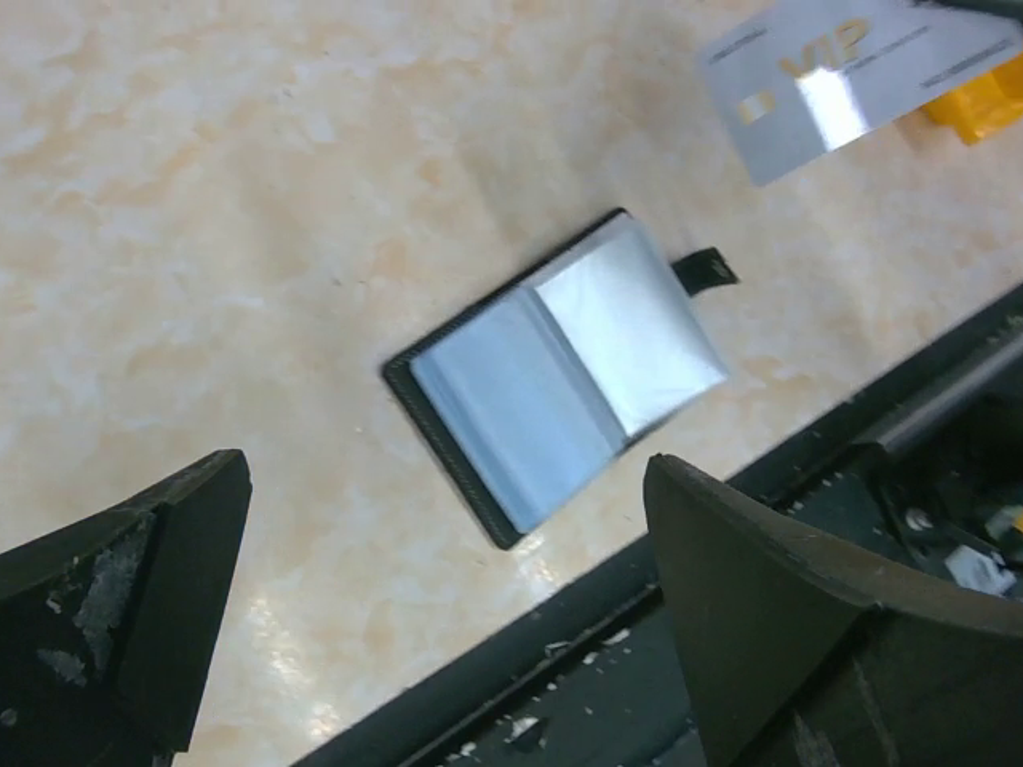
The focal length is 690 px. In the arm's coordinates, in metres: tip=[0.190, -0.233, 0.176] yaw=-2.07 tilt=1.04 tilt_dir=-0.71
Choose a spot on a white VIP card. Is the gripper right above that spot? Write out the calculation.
White VIP card: at (831, 64)
Going straight down, the gripper lands at: (317, 476)
Offset right in the picture ≈ 0.144 m
Offset up in the picture ≈ 0.138 m
Picture right, in the arm's axes = (cos(yaw), sin(yaw)) = (cos(-2.07), sin(-2.07)) = (-0.479, -0.878)
Picture up, in the arm's axes = (-sin(yaw), cos(yaw)) = (0.878, -0.479)
Move = offset right × picture right + offset up × picture up = 0.144 × (-0.479, -0.878) + 0.138 × (0.878, -0.479) = (0.052, -0.193) m
Goal = tip + move = (0.190, -0.233) + (0.052, -0.193) = (0.242, -0.426) m
Distance to move = √(0.052² + (-0.193)²) = 0.200 m
Lined up (within 0.02 m)? 0.200 ≥ 0.02, so no
